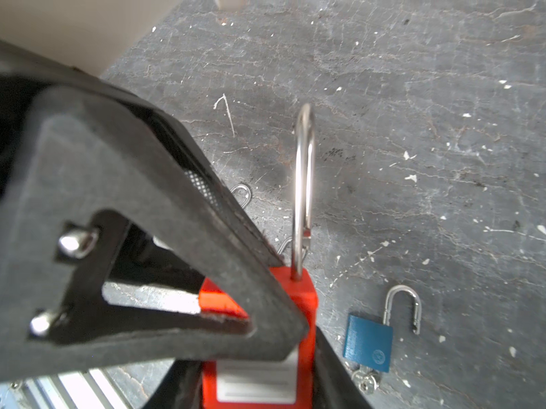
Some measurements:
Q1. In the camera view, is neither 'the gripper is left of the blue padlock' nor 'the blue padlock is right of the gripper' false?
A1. yes

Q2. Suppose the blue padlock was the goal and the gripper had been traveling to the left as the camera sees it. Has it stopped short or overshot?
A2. overshot

